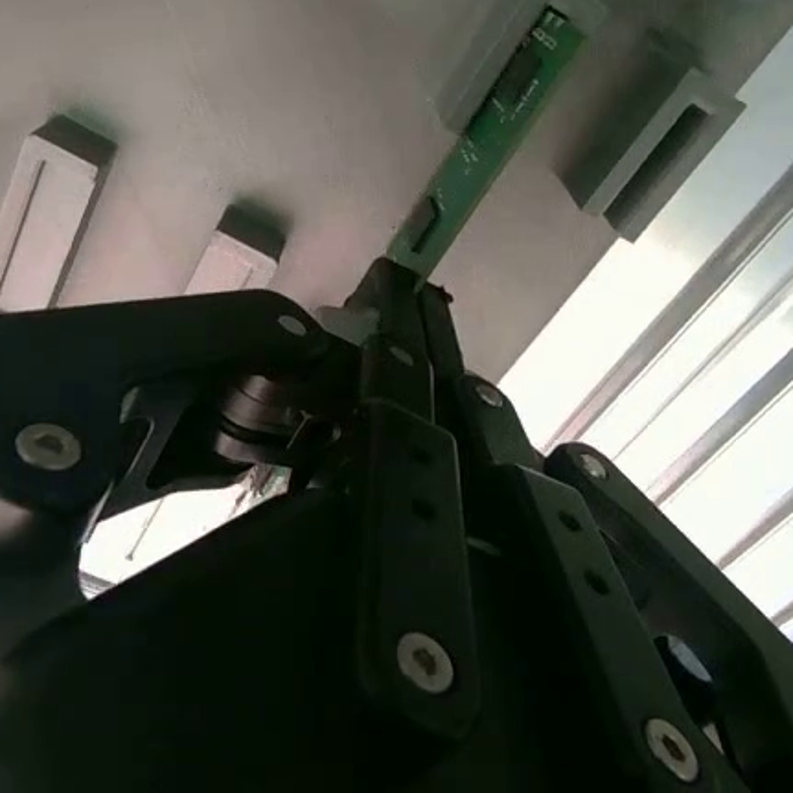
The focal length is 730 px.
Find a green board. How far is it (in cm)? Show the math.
Pixel: (497, 129)
Opposite edges: (408, 265), (567, 22)
Size in pixels = sqrt((567 - 408)^2 + (265 - 22)^2) = 290 px
True size ≈ 6.0 cm
Distance from the camera = focal length * true size / size in pixels = 730 * 6.0 / 290 = 15.1 cm
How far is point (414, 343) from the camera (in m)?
0.134
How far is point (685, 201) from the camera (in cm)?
18.6
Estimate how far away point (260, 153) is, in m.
0.176
